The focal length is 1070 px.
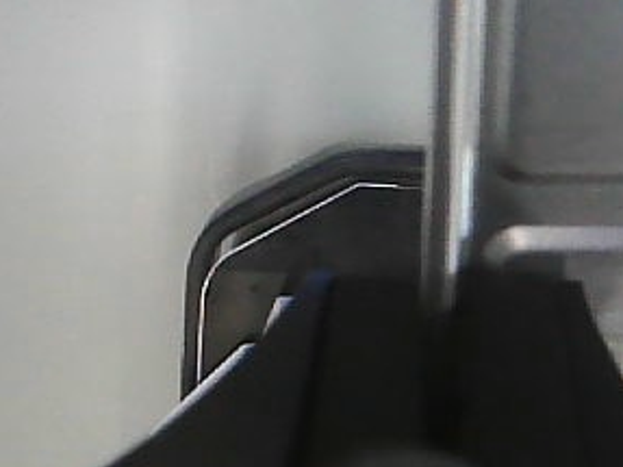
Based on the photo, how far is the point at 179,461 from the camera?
0.083 metres

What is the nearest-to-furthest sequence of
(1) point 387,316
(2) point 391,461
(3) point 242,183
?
1. (2) point 391,461
2. (1) point 387,316
3. (3) point 242,183

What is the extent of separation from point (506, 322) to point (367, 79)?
0.905 metres

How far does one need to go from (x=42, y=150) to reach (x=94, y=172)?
0.047m

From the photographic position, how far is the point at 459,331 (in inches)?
4.28

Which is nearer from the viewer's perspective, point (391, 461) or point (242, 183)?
point (391, 461)

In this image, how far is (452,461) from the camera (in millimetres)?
88

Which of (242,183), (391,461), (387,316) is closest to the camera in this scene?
(391,461)

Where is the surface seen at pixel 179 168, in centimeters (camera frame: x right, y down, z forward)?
(-12.0, -6.0, 99.5)

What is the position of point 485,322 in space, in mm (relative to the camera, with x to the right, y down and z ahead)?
(18, 9, 109)

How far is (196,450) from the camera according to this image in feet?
0.279

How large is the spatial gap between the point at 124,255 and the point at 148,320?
3.00 inches

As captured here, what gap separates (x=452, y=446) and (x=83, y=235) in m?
0.917

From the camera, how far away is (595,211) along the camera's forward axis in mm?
120

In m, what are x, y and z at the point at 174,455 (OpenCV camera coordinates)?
(-0.010, 0.016, 0.084)

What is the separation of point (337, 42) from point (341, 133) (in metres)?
0.086

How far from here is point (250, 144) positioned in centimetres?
101.4

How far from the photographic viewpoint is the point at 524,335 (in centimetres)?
10.6

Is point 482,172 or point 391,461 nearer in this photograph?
point 391,461

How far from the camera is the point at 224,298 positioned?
33.97 inches

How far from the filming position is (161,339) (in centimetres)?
105.9

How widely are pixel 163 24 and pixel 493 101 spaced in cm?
87.8
